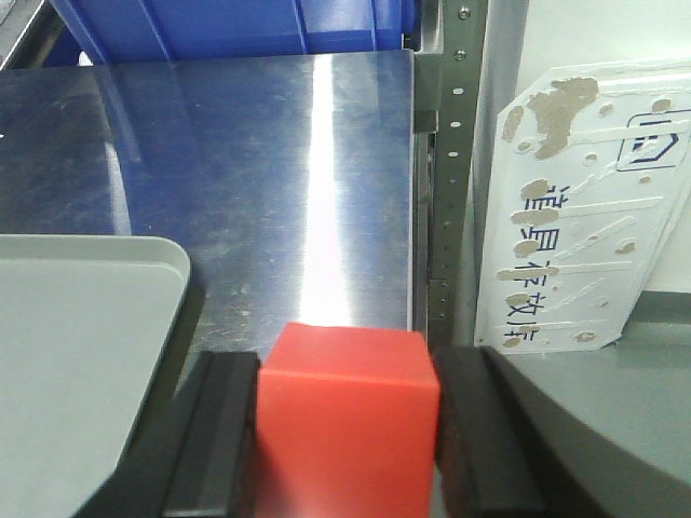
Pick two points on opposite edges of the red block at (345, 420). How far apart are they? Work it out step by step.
Actual size ≈ 3.3 cm
Opposite edges: (257, 420), (437, 422)
Size in pixels = √((437 - 257)² + (422 - 420)²) = 180 px
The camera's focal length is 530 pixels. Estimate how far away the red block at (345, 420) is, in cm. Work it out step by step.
Distance = focal length × actual size / size in pixels = 530 × 3.3 / 180 = 9.7 cm
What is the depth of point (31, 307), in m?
0.327
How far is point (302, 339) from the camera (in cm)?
11.8
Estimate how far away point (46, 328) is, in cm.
31.7
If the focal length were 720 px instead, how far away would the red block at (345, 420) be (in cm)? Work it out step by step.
Distance = focal length × actual size / size in pixels = 720 × 3.3 / 180 = 13.2 cm
